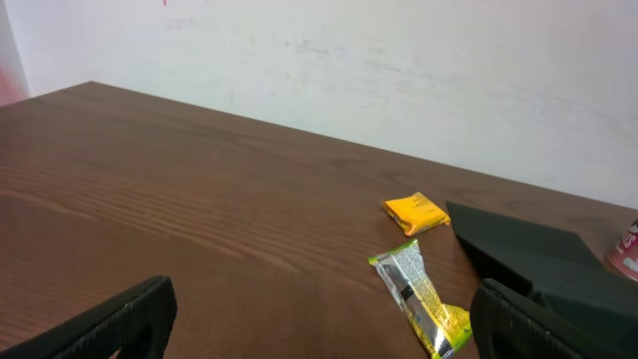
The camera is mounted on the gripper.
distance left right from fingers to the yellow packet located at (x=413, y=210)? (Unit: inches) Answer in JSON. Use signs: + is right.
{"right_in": 4.6}
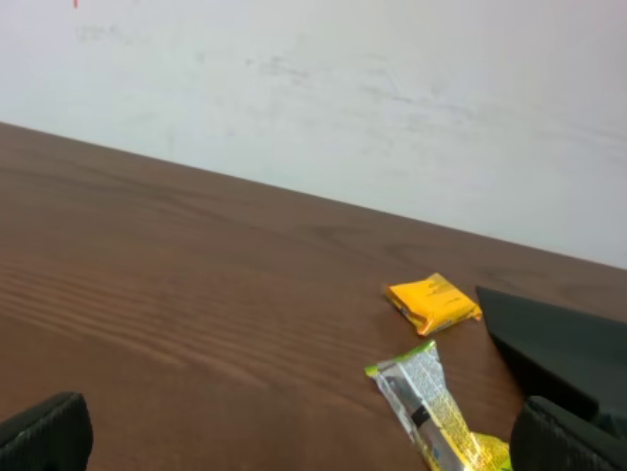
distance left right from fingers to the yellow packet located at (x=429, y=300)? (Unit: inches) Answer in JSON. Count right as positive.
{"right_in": 4.6}
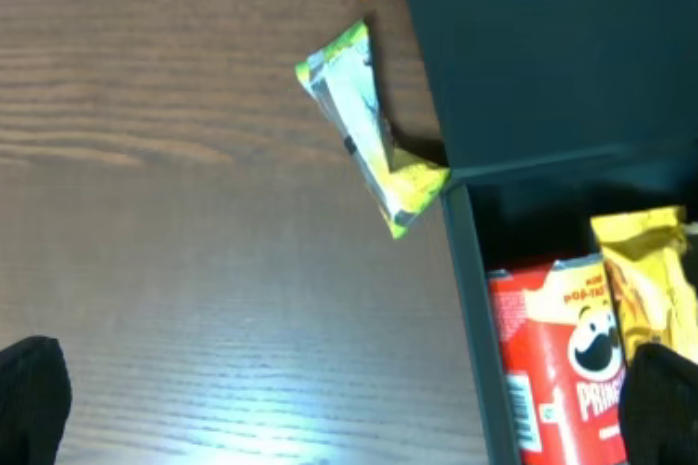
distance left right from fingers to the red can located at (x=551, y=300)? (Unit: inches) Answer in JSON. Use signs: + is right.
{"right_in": 4.1}
